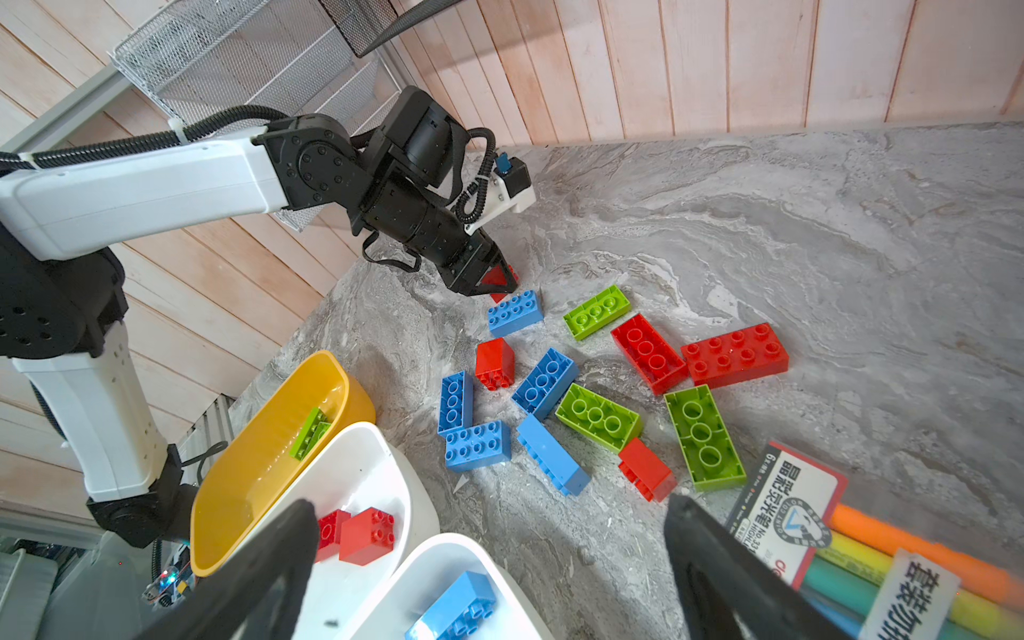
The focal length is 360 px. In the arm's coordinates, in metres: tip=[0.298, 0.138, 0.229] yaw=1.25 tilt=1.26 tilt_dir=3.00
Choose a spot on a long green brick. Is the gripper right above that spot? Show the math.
Long green brick: pixel (609, 305)
Where the gripper would land: (645, 606)
Offset right in the image ≈ 0.034 m (as if seen from straight overhead; perspective puts the point's pixel left of the landing spot)
Offset up in the image ≈ 0.230 m
Image right, in the arm's axes = (cos(yaw), sin(yaw)) = (cos(1.25), sin(1.25)) = (0.315, 0.949)
Image up, in the arm's axes = (-sin(yaw), cos(yaw)) = (-0.949, 0.315)
Move = offset right * image right + offset up * image up = 0.034 * (0.315, 0.949) + 0.230 * (-0.949, 0.315) = (-0.208, 0.105) m
Goal = tip + move = (0.298, 0.138) + (-0.208, 0.105) = (0.090, 0.243) m
Length of the move = sqrt((-0.208)^2 + 0.105^2) = 0.233 m
Lined up (within 0.02 m)? 0.233 >= 0.02, so no
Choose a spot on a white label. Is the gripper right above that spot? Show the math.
White label: pixel (908, 614)
Where the gripper would land: (645, 606)
Offset right in the image ≈ 0.122 m
Offset up in the image ≈ -0.010 m
Image right, in the arm's axes = (cos(yaw), sin(yaw)) = (cos(1.25), sin(1.25)) = (0.315, 0.949)
Image up, in the arm's axes = (-sin(yaw), cos(yaw)) = (-0.949, 0.315)
Move = offset right * image right + offset up * image up = 0.122 * (0.315, 0.949) + (-0.010) * (-0.949, 0.315) = (0.048, 0.113) m
Goal = tip + move = (0.298, 0.138) + (0.048, 0.113) = (0.346, 0.251) m
Length of the move = sqrt(0.048^2 + 0.113^2) = 0.123 m
Lined up (within 0.02 m)? 0.123 >= 0.02, so no
